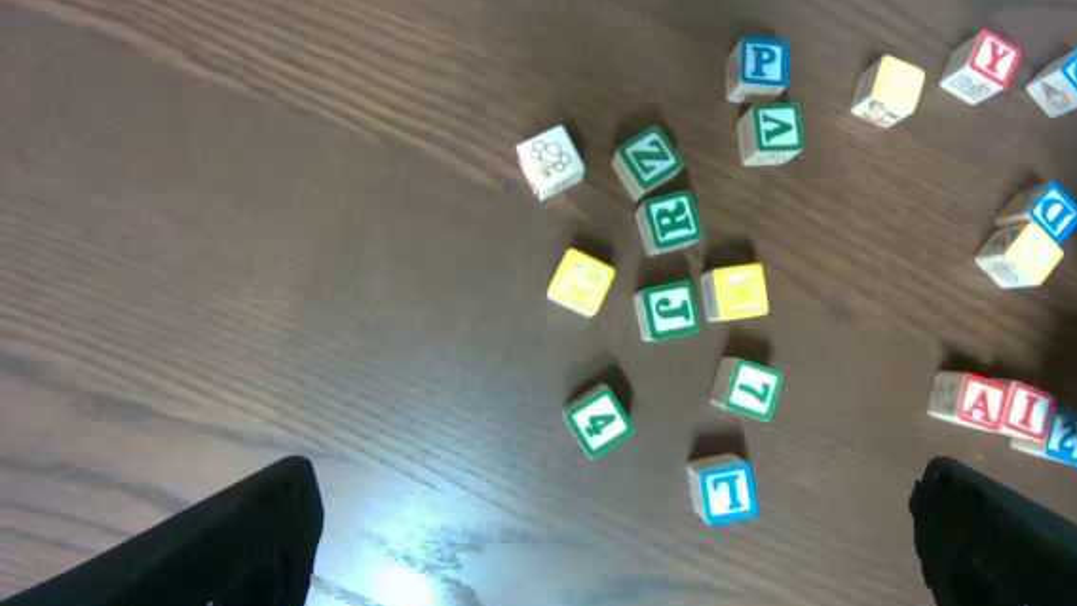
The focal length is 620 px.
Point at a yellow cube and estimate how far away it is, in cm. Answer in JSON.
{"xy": [584, 276], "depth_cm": 35.1}
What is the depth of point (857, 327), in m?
0.398
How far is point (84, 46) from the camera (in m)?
0.360
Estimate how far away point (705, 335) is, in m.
0.386
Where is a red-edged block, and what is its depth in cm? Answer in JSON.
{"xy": [1028, 416], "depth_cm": 37.2}
